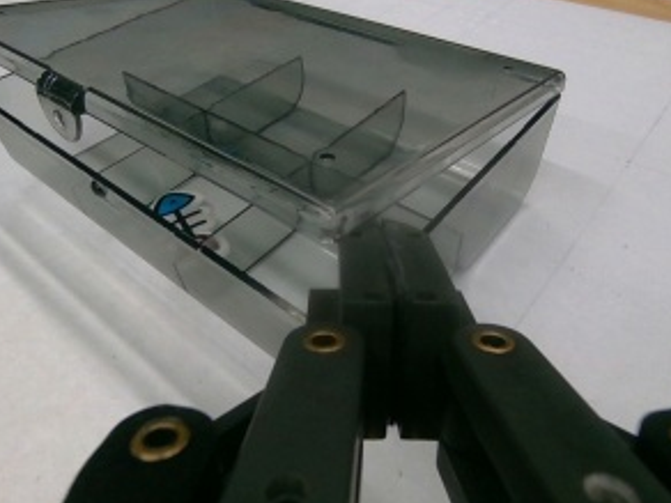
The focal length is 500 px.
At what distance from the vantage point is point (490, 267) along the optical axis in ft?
0.565

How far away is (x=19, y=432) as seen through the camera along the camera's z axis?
14.1 cm

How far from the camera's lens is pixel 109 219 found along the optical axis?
165mm

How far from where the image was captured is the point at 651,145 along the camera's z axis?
214 mm

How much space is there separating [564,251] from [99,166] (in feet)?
0.647

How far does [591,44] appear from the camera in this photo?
281mm

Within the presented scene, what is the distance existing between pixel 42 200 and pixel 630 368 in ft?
0.747

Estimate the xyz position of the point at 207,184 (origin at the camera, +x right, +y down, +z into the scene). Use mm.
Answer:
(-53, -28, 210)

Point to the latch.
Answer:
(60, 93)

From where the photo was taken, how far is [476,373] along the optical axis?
0.063m

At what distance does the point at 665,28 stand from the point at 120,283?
326 millimetres

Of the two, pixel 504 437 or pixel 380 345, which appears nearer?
pixel 504 437

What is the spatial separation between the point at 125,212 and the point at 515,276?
12.6 cm

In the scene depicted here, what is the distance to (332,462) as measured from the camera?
0.050 m

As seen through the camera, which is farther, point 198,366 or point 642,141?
point 642,141

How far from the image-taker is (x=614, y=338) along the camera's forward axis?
0.494 feet

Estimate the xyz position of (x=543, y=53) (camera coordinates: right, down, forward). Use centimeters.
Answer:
(11.7, -11.1, 27.7)

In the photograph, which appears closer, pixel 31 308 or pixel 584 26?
pixel 31 308
